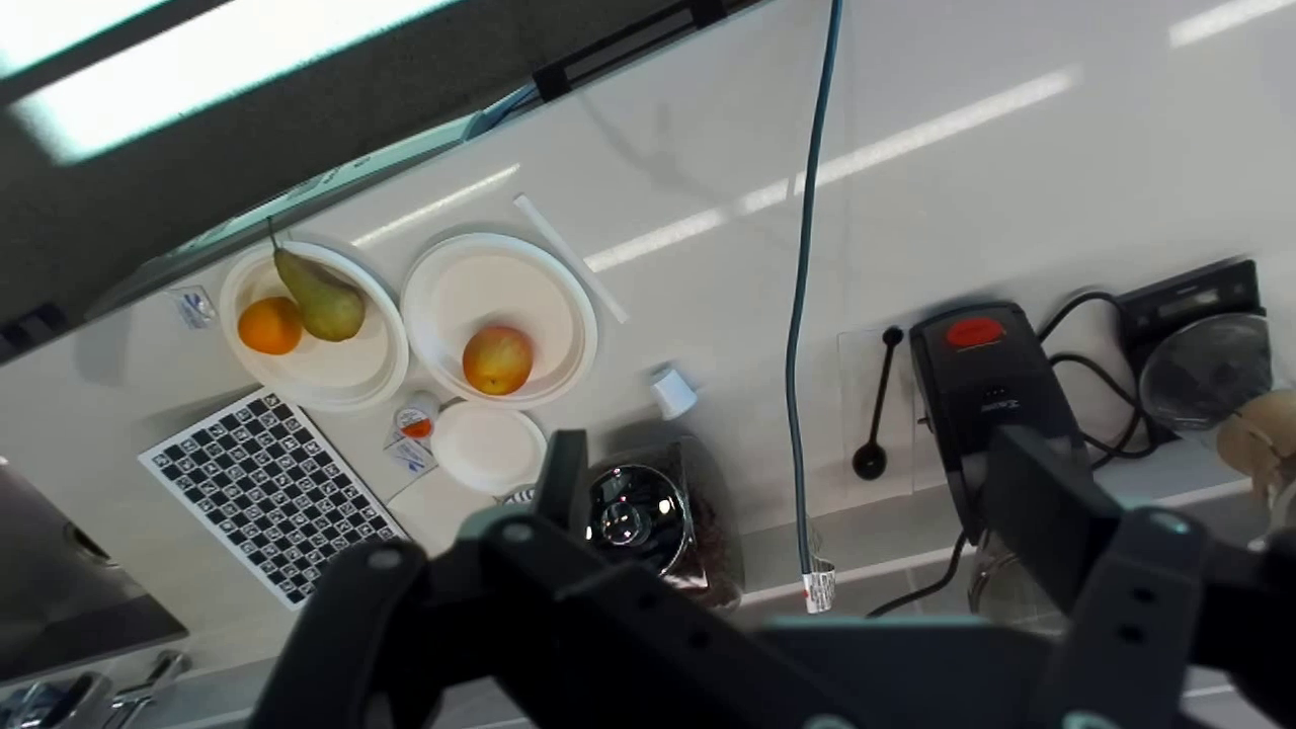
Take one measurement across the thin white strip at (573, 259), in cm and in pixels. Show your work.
Actual size ≈ 17.8 cm
Opposite edges: (516, 196), (627, 319)
Size in the image = √((627 − 516)² + (319 − 196)²) = 166 px
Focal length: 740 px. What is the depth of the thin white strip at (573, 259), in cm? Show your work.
Distance = focal length × actual size ÷ size in the image = 740 × 17.8 ÷ 166 = 79.3 cm
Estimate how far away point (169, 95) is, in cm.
157.1
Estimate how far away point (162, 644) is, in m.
1.202
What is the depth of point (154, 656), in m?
1.215
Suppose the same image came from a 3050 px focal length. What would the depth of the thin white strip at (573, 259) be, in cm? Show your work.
Distance = focal length × actual size ÷ size in the image = 3050 × 17.8 ÷ 166 = 327.0 cm
